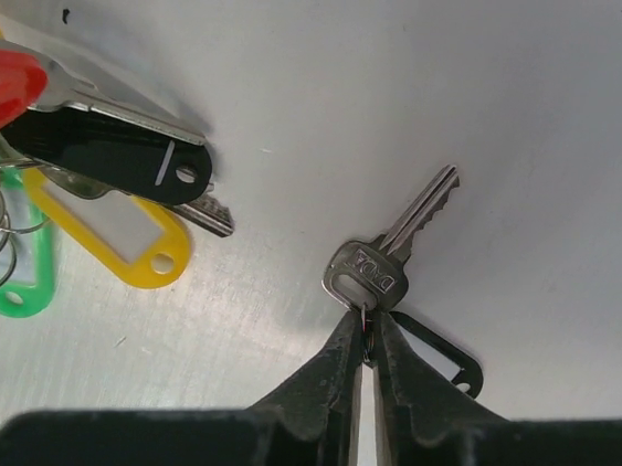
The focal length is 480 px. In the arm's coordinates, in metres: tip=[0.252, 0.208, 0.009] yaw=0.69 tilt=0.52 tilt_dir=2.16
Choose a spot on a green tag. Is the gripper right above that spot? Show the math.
Green tag: at (32, 298)
Going straight down, the gripper lands at: (365, 316)
Error right in the picture: about -0.100 m
Error up in the picture: about 0.010 m
Picture right, in the arm's axes = (cos(yaw), sin(yaw)) = (cos(0.69), sin(0.69)) = (0.771, 0.637)
Picture up, in the arm's axes = (-sin(yaw), cos(yaw)) = (-0.637, 0.771)
Move = error right * picture right + error up * picture up = -0.100 * (0.771, 0.637) + 0.010 * (-0.637, 0.771) = (-0.083, -0.056) m
New position = tip + move = (0.252, 0.208) + (-0.083, -0.056) = (0.169, 0.152) m
Length of the move = sqrt((-0.083)^2 + (-0.056)^2) = 0.100 m
Lined up (within 0.02 m)? 0.100 >= 0.02, so no
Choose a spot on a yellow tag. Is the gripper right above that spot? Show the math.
Yellow tag: at (115, 239)
Going straight down, the gripper lands at: (365, 316)
Error right in the picture: about -0.072 m
Error up in the picture: about 0.028 m
Picture right, in the arm's axes = (cos(yaw), sin(yaw)) = (cos(0.69), sin(0.69)) = (0.771, 0.637)
Picture up, in the arm's axes = (-sin(yaw), cos(yaw)) = (-0.637, 0.771)
Move = error right * picture right + error up * picture up = -0.072 * (0.771, 0.637) + 0.028 * (-0.637, 0.771) = (-0.073, -0.024) m
New position = tip + move = (0.252, 0.208) + (-0.073, -0.024) = (0.179, 0.184) m
Length of the move = sqrt((-0.073)^2 + (-0.024)^2) = 0.077 m
Lined up (within 0.02 m)? 0.077 >= 0.02, so no
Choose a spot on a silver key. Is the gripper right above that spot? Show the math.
Silver key: at (387, 260)
Going straight down, the gripper lands at: (365, 316)
Error right in the picture: about 0.006 m
Error up in the picture: about 0.020 m
Picture right, in the arm's axes = (cos(yaw), sin(yaw)) = (cos(0.69), sin(0.69)) = (0.771, 0.637)
Picture up, in the arm's axes = (-sin(yaw), cos(yaw)) = (-0.637, 0.771)
Move = error right * picture right + error up * picture up = 0.006 * (0.771, 0.637) + 0.020 * (-0.637, 0.771) = (-0.008, 0.019) m
New position = tip + move = (0.252, 0.208) + (-0.008, 0.019) = (0.244, 0.227) m
Length of the move = sqrt((-0.008)^2 + 0.019^2) = 0.021 m
Lined up (within 0.02 m)? 0.021 >= 0.02, so no
